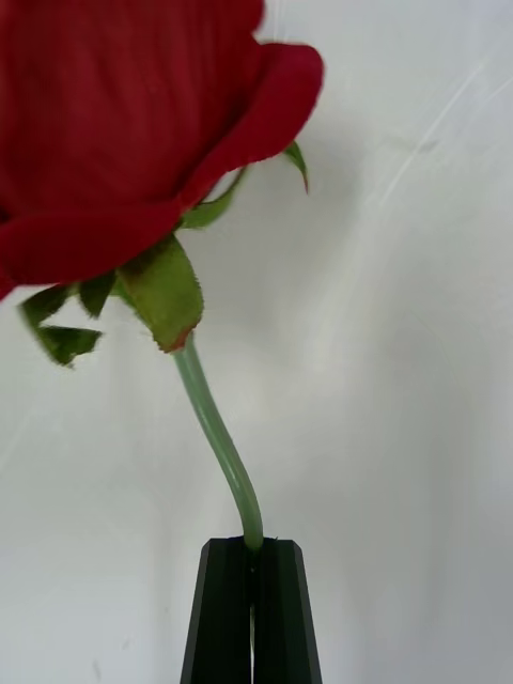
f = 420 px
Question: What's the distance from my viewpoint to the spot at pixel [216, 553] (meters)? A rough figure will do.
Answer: 0.10 m

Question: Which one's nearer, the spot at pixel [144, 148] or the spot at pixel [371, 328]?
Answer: the spot at pixel [144, 148]

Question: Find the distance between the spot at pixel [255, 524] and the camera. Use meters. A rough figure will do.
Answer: 0.10 m

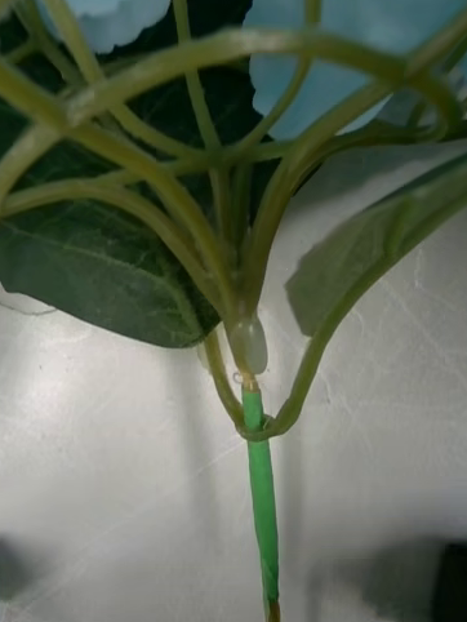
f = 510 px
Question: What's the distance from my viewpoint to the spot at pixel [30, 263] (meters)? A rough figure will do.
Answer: 0.07 m

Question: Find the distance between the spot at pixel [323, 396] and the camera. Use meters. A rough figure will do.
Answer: 0.10 m

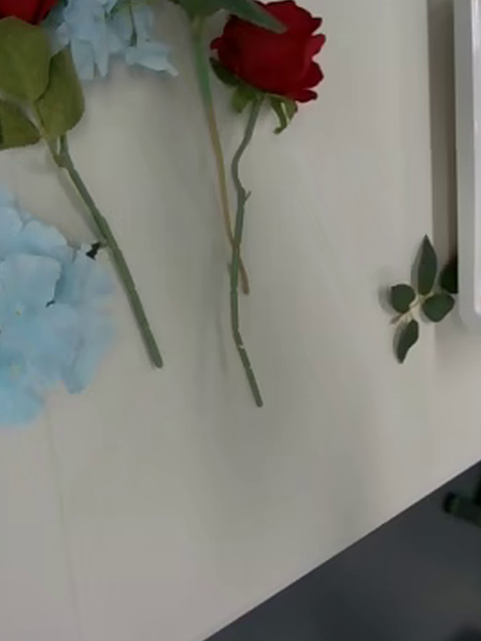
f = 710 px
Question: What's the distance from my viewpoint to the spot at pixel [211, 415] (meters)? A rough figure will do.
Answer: 0.57 m

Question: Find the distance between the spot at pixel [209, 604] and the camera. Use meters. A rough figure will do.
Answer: 0.60 m

